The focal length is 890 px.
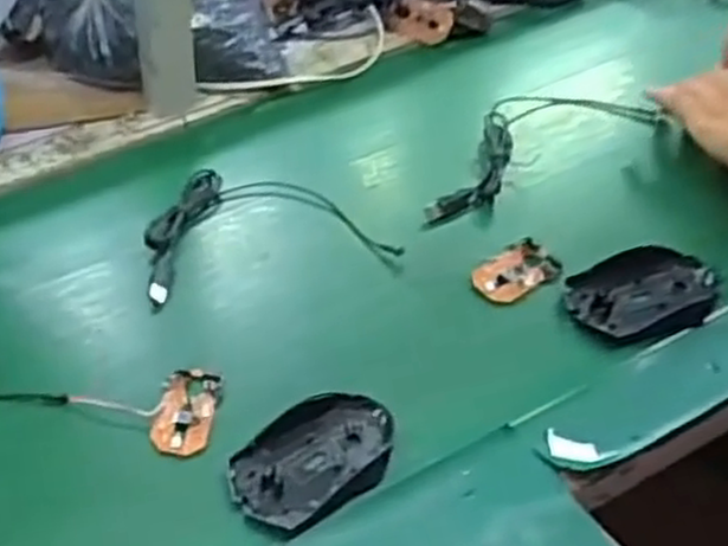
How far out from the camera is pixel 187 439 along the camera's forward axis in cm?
55.7

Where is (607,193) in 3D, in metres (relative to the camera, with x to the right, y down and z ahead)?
(0.199, -0.067, 0.829)

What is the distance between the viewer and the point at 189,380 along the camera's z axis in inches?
23.30

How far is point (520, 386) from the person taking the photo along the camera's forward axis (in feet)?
2.039

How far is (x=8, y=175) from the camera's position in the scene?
0.735 metres

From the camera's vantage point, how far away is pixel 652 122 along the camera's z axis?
894 mm

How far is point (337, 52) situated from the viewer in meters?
0.921

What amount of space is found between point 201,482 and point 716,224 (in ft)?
1.576

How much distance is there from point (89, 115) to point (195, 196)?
0.153m

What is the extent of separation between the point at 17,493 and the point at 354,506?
0.225m

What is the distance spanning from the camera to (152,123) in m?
0.797

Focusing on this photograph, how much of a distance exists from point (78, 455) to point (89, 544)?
5.8 centimetres

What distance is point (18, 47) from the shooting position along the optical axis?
87.7 centimetres

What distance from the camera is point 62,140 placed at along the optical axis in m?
0.777

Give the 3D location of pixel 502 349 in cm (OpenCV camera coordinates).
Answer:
(8.9, 5.4, 64.8)

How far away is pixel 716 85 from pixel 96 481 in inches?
22.69

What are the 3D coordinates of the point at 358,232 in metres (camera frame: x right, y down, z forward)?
(-0.010, -0.032, 0.732)

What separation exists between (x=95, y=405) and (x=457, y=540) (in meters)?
0.241
